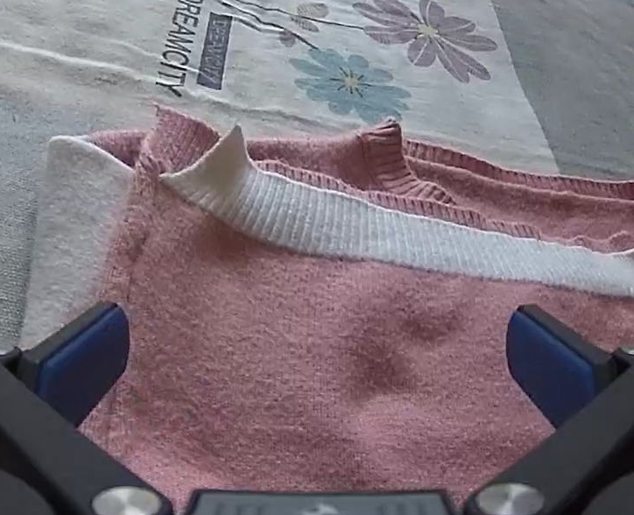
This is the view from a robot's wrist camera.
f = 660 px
The distance between the lens and the point at x=409, y=136 is 35.7 cm.
The distance separating the point at x=365, y=405 and the point at x=624, y=466 is roughly 14.5 cm.
In the real scene, the point at x=19, y=405 and the point at x=212, y=97 are separated by 25.8 cm, point to point.
